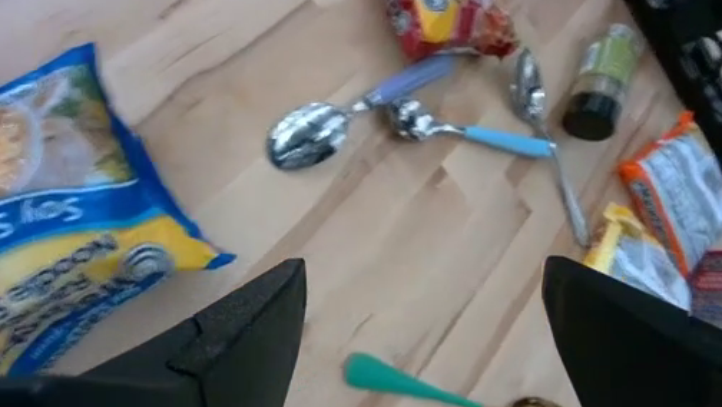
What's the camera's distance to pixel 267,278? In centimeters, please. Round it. 9 centimeters
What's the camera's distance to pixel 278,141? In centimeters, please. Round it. 28 centimeters
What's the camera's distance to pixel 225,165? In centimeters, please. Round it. 27 centimeters
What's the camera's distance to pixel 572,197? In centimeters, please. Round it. 40 centimeters
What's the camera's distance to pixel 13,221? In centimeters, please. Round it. 18 centimeters
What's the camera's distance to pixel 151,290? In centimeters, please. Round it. 24 centimeters
